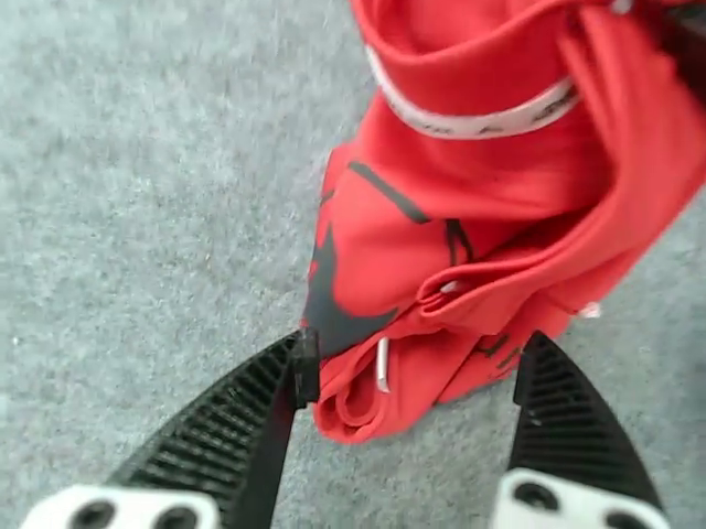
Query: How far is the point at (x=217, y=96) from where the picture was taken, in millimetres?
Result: It's about 184 millimetres away.
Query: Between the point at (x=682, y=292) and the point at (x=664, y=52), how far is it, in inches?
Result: Straight line: 6.3 inches.
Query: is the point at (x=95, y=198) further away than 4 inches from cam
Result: yep
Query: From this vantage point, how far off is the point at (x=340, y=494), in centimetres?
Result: The point at (x=340, y=494) sits about 18.6 centimetres away.
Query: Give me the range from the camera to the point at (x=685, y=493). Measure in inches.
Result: Looks like 8.8 inches.
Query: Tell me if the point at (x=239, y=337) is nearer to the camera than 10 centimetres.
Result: nope
